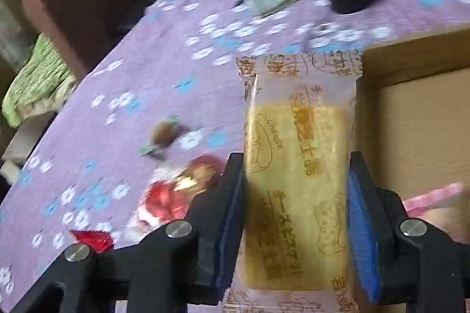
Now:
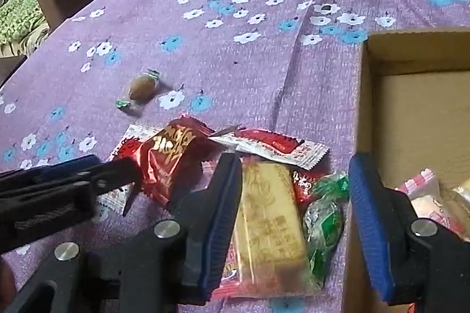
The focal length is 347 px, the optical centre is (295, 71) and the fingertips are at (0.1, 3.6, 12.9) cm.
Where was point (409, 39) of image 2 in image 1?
[403, 47]
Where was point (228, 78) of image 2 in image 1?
[240, 112]
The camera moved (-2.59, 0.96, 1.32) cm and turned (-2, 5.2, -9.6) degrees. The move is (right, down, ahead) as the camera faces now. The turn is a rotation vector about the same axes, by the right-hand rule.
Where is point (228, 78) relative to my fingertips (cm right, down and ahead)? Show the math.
Same point in image 1: (240, 112)
Lens distortion: small
Corrected for the turn = (240, 112) rotated by (2, -5.2, 9.6) degrees = (202, 88)
Disparity in x = 202 - 228 = -26 px
Pixels from centre = 202 - 295 = -93 px
Depth = (focal length * move right - pixels from centre * move ahead) / disparity = (347 * (-2.59) - (-93) * 1.32) / (-26) = (-898.73 - (-122.76)) / (-26) = -775.97 / (-26) = 29.8 cm
Right of the camera = (x - centre x) * depth / focal length = (228 - 295) * 29.8 / 347 = -5.8 cm
Down from the camera = (y - centre y) * depth / focal length = (78 - 71) * 29.8 / 347 = 0.6 cm
From the fingertips = (right, down, depth) - fingertips = (-5.8, 0.6, 29.8) - (0.1, 3.6, 12.9) = (-5.9, -3.0, 16.9) cm
If I closed now, would that point be between the fingertips? no
